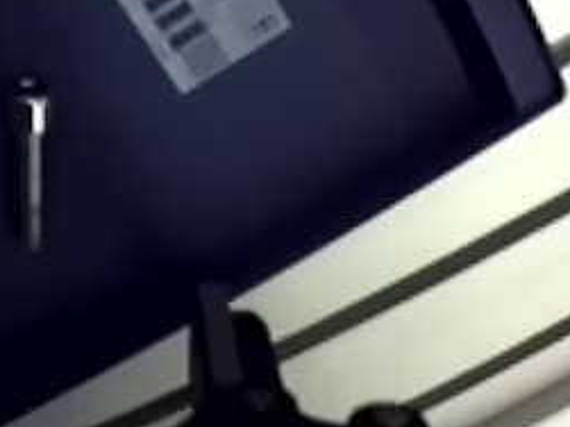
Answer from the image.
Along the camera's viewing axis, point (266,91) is 24.1 cm out.
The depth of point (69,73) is 22.9 cm.
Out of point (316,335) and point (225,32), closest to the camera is point (225,32).
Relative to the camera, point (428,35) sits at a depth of 24.2 cm.
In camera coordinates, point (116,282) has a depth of 25.9 cm.
